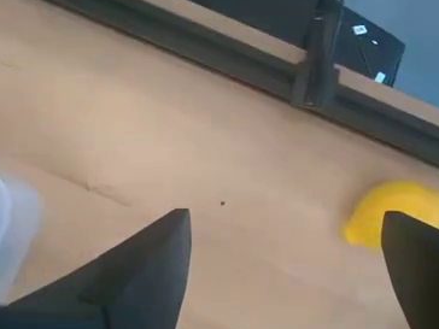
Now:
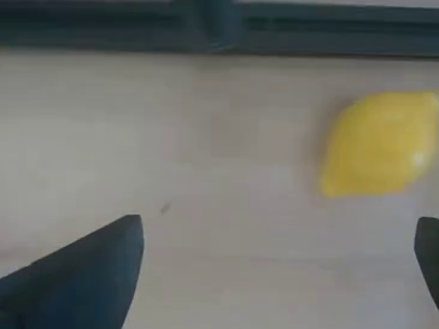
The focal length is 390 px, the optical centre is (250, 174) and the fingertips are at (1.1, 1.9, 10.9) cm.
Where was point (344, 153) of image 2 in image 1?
[368, 214]
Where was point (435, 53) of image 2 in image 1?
out of view
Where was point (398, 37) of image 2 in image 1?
[435, 149]
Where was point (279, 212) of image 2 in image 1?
[304, 242]
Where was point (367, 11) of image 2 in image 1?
[417, 121]
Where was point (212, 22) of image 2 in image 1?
[313, 88]
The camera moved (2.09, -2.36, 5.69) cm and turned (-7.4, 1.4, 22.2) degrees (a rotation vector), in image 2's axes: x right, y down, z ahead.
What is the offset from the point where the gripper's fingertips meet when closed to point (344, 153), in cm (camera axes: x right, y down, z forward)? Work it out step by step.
Match in image 1: (368, 214)
Lens distortion: small
With the camera's turn undone = (368, 214) rotated by (7.4, -1.4, -22.2) degrees = (355, 119)
Parallax in y = 119 - 153 = -34 px
Pixels from centre = 119 - 174 = -55 px
Depth = (focal length * move down - pixels from centre * move ahead) / parallax = (390 * (-2.36) - (-55) * 5.69) / (-34) = (-920.4 - (-312.95)) / (-34) = -607.45 / (-34) = 17.9 cm
Right of the camera = (x - centre x) * depth / focal length = (344 - 250) * 17.9 / 390 = 4.3 cm
Down from the camera = (y - centre y) * depth / focal length = (153 - 174) * 17.9 / 390 = -1.0 cm
Offset = (right, down, depth) - fingertips = (4.3, -1.0, 17.9) - (1.1, 1.9, 10.9) = (3.2, -2.9, 7.0) cm
Between the fingers? no
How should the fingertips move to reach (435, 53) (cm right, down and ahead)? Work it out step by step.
Match in image 1: out of view, so can't triangulate
Depth by eye ~ 18.8 cm
Right of the camera ~ 9.1 cm
Down from the camera ~ -5.9 cm
Offset = (right, down, depth) - fingertips = (9.1, -5.9, 18.8) - (1.1, 1.9, 10.9) = (8.0, -7.8, 7.9) cm
Between the fingers? no
